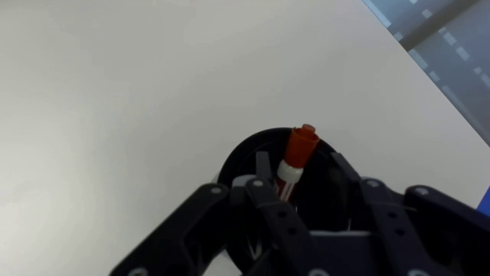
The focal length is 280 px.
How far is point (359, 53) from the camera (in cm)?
35.8
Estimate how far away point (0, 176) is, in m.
0.218
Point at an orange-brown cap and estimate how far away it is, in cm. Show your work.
Location: (303, 138)
Edges: (290, 165), (310, 125)
Size in pixels = sqrt((310 - 290)^2 + (165 - 125)^2) = 45 px
Actual size ≈ 2.9 cm
Depth = focal length * actual size / size in pixels = 280 * 2.9 / 45 = 18.0 cm
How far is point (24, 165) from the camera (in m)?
0.224
